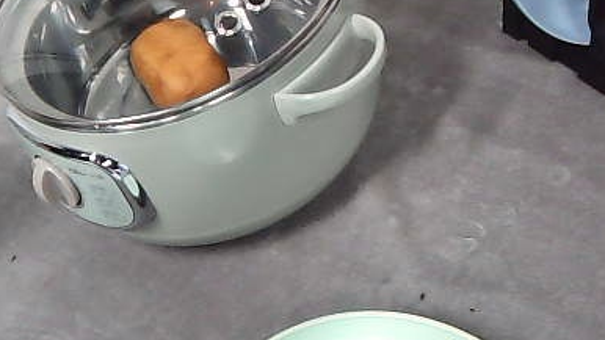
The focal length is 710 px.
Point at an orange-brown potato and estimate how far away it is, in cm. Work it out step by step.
Pixel: (174, 61)
Endpoints: (138, 79), (209, 44)
Span in the image = √((209 - 138)² + (79 - 44)²) = 79 px
Physical span ≈ 5.6 cm
Distance = focal length × physical span / span in the image = 710 × 5.6 / 79 = 50.3 cm
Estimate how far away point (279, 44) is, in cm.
52.3
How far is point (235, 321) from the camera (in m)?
0.448
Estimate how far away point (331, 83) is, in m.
0.401
